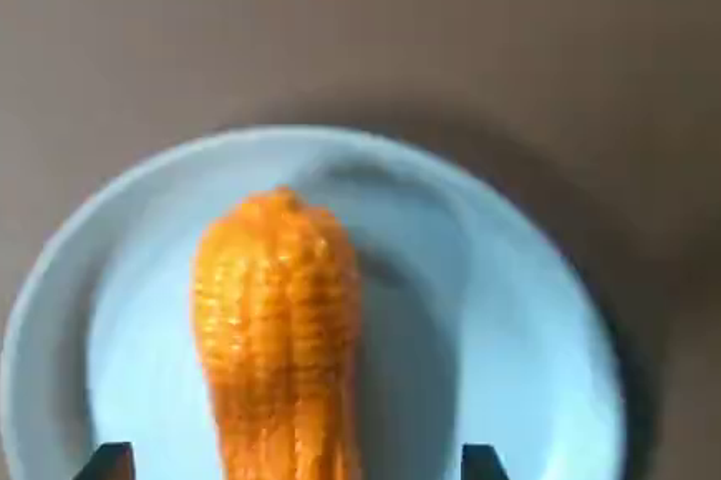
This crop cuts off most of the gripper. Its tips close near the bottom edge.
Q1. Is the round pale-blue plate at 516,363 at a distance of less than 160 millimetres from the tips of the gripper fingers? Reply YES or NO.
A1. YES.

Q2. Side offset from my fingertips to the orange corn at 282,398? Measure in mm. Number only. Count left as positive.
A2. 5

